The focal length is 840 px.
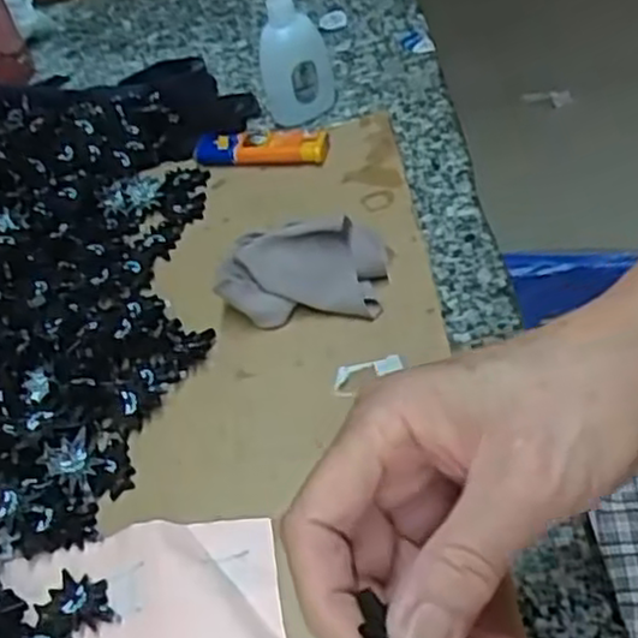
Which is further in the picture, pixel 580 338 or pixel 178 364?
pixel 178 364

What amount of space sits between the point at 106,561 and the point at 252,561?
6.0cm

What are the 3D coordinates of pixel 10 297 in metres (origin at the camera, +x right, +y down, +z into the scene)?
(-0.161, -0.011, 0.433)

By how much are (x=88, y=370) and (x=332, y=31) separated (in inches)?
13.90

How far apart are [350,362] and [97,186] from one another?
0.690 feet

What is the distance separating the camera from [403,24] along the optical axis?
23.84 inches

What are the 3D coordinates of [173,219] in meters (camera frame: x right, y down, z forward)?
(-0.081, -0.056, 0.469)

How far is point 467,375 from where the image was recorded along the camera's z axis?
0.23 metres

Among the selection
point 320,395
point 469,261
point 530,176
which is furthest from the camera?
point 530,176

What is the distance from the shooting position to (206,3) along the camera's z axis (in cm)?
69.3

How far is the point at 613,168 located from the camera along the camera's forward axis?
2014mm

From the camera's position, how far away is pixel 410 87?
1.789 feet

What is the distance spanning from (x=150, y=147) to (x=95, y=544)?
0.28 meters

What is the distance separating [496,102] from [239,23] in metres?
1.23

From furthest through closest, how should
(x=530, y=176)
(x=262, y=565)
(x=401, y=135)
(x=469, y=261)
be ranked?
(x=530, y=176) → (x=401, y=135) → (x=469, y=261) → (x=262, y=565)

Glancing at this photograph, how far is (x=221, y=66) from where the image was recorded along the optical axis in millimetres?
616

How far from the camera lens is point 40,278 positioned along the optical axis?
44.4 cm

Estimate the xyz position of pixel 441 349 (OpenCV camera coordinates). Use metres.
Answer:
(0.055, 0.014, 0.382)

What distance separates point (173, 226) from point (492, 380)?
0.28 meters

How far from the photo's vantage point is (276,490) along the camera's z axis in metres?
0.34

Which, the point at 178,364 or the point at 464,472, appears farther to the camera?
the point at 178,364

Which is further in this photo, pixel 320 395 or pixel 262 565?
pixel 320 395

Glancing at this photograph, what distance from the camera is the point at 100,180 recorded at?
512 millimetres
